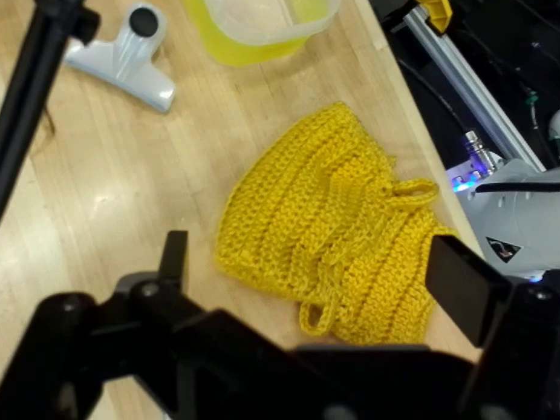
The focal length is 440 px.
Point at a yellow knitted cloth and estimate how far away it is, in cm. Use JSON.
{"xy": [329, 225], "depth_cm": 33.7}
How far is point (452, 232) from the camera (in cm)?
39.1
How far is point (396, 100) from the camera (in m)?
0.441
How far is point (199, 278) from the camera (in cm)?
34.5
